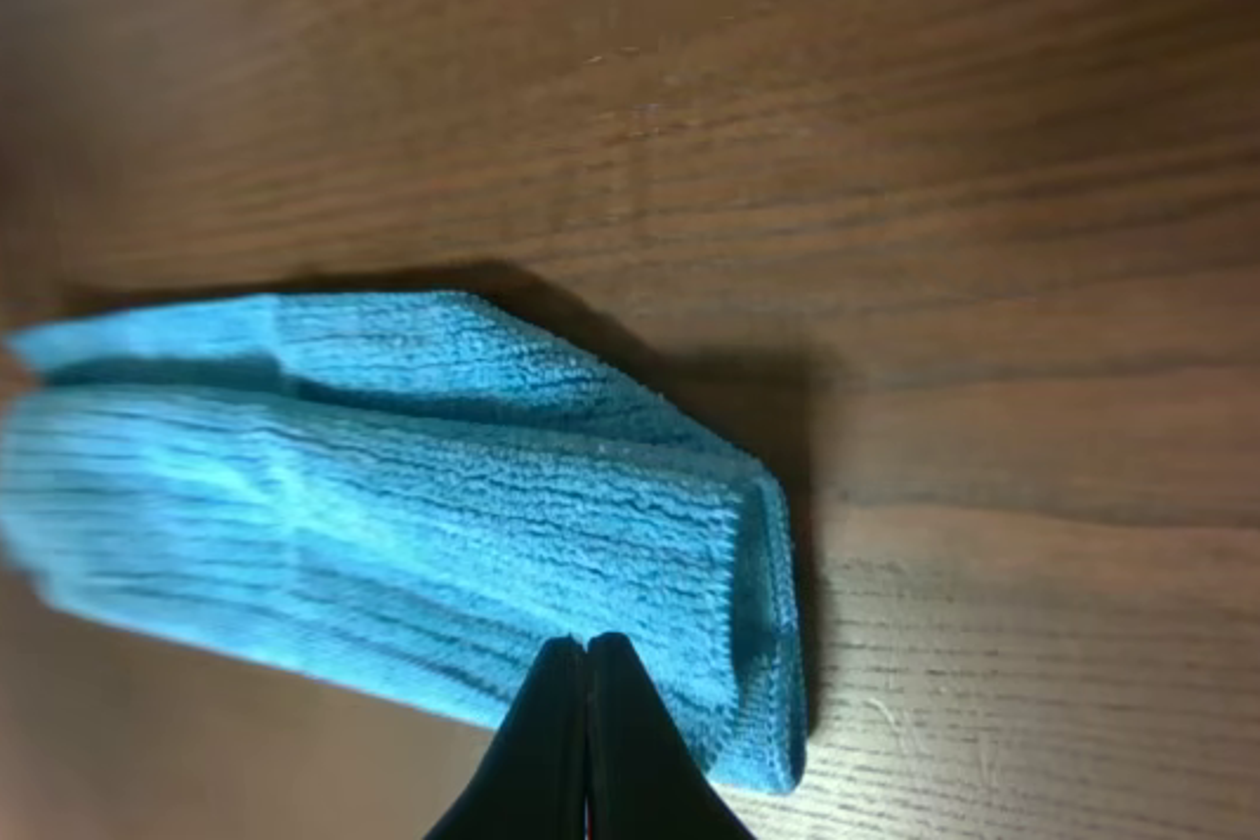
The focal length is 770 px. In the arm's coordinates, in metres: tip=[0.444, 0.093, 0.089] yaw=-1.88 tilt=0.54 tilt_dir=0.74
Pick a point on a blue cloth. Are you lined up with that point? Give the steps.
Blue cloth: pixel (343, 487)
Where the gripper would land: (727, 540)
Error right in the image ≈ -0.109 m
Error up in the image ≈ -0.006 m (measured in the arm's xy plane; from this camera angle, the point appears above the landing spot)
Image right, in the arm's axes = (cos(yaw), sin(yaw)) = (cos(-1.88), sin(-1.88)) = (-0.304, -0.953)
Image up, in the arm's axes = (-sin(yaw), cos(yaw)) = (0.953, -0.304)
Move = error right × image right + error up × image up = -0.109 × (-0.304, -0.953) + (-0.006) × (0.953, -0.304) = (0.027, 0.106) m
Target = tip + move = (0.444, 0.093) + (0.027, 0.106) = (0.471, 0.199) m
Length of the move = √(0.027² + 0.106²) = 0.109 m
Lined up (within 0.02 m)? 0.109 ≥ 0.02, so no
